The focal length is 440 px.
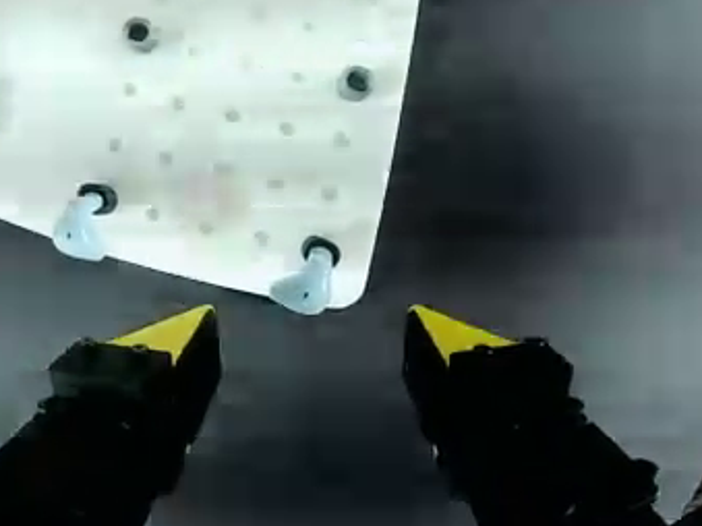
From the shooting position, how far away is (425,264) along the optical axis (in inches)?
6.83

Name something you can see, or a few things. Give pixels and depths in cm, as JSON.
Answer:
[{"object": "board", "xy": [247, 69], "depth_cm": 14.2}, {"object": "pale blue earbud", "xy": [305, 282], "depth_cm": 12.8}]

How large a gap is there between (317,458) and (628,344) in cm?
17.2

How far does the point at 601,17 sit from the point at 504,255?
139mm

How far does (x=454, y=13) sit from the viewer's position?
0.528 ft

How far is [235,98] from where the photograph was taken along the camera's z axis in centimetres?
14.3

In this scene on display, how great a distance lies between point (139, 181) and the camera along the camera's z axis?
14.1 centimetres

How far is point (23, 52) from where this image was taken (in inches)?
4.78

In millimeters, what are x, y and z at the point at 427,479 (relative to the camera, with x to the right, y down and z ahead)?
(37, 106, 192)

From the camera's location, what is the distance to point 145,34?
0.408 ft

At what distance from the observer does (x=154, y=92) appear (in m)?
0.137

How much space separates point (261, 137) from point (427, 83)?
7.0 centimetres

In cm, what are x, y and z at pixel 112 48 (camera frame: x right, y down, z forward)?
(-8.9, -7.5, 13.0)

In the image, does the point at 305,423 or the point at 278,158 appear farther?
the point at 305,423

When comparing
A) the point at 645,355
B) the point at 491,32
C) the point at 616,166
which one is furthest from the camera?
the point at 645,355

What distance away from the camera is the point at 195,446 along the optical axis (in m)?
0.166

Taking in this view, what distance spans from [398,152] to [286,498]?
6.25 inches

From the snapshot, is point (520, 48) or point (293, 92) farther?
point (520, 48)
